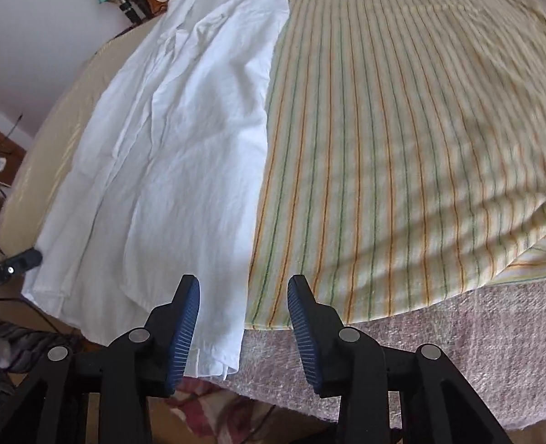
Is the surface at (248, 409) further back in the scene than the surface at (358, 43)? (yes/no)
yes
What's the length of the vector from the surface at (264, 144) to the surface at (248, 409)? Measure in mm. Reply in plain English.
Just about 473 mm.
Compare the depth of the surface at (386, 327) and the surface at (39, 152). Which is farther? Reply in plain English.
It's the surface at (39, 152).
